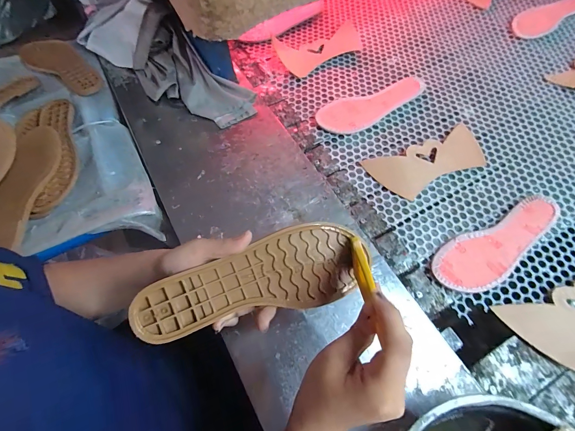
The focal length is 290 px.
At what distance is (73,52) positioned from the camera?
591 millimetres

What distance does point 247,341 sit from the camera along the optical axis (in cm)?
35.9

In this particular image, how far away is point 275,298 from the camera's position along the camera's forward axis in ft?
0.969

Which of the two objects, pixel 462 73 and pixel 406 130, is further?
pixel 462 73

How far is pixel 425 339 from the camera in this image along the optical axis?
36.1 centimetres

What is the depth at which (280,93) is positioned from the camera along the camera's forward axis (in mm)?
590

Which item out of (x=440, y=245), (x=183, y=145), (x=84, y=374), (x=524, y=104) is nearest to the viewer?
(x=84, y=374)

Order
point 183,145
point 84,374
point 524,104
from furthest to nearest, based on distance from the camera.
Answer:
point 524,104 → point 183,145 → point 84,374

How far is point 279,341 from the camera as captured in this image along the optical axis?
0.355m

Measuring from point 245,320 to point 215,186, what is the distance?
0.688 feet

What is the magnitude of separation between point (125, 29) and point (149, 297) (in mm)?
575

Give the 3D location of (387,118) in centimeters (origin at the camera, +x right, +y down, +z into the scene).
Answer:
(18.8, -18.3, 54.7)

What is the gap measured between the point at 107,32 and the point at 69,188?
0.357 metres

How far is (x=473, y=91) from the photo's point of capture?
1.897 feet

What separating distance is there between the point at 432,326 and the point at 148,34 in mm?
685

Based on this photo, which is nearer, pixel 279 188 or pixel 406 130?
pixel 279 188

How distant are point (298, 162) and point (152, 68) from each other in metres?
0.360

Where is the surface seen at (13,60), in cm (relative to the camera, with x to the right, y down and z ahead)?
(-55.8, -31.6, 59.1)

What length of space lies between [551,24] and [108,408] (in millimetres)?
1029

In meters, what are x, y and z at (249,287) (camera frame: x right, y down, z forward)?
(-0.038, 0.073, 0.293)

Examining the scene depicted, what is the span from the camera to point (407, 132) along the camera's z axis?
1.764 feet

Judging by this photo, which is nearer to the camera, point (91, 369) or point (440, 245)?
point (91, 369)

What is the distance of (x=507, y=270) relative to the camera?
1.356ft
